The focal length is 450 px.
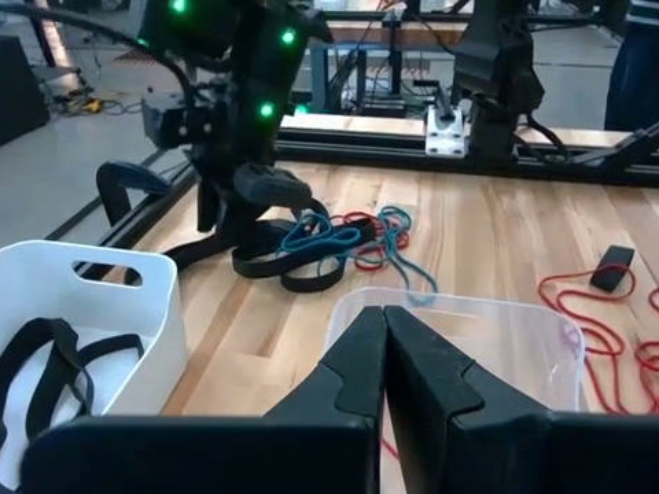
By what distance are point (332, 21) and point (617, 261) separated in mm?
1423

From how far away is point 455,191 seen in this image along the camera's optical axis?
0.53 metres

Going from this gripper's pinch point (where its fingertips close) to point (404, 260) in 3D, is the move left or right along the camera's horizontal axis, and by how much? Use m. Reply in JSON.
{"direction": "right", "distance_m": 0.057}

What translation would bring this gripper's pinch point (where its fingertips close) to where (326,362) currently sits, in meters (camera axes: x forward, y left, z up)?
(-0.035, 0.015, 0.001)

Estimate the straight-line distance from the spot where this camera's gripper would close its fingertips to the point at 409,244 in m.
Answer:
0.34

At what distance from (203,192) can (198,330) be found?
12.9cm

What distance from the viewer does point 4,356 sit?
0.32 metres

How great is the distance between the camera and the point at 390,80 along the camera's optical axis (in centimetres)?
257.7

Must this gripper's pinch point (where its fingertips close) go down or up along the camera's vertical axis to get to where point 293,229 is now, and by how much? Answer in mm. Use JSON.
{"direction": "up", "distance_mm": 37}

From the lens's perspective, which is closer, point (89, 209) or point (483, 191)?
point (483, 191)

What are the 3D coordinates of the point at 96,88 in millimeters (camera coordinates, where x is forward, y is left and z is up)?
(3887, 1997, 1364)

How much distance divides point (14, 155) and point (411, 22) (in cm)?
260.8

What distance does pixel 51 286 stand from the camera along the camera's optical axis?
0.34 m

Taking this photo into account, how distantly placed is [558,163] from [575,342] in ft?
1.21

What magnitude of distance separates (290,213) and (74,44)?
18.093 ft

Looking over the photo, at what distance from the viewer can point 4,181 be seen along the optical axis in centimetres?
253.8

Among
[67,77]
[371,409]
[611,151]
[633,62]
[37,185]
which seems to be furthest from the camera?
[67,77]

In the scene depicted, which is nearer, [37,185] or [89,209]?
[89,209]

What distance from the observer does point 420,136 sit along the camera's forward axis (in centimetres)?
63.3

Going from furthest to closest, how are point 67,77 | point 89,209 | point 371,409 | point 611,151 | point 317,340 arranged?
point 67,77
point 89,209
point 611,151
point 317,340
point 371,409

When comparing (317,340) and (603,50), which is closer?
(317,340)

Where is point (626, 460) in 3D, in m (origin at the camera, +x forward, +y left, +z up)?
(0.035, -0.024, -0.017)

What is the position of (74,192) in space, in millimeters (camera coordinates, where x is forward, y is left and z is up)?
(2413, 1356, 289)

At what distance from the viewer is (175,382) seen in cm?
31.3

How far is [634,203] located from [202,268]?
48.0 cm

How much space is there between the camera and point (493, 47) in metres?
0.47

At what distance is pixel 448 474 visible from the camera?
0.06 m
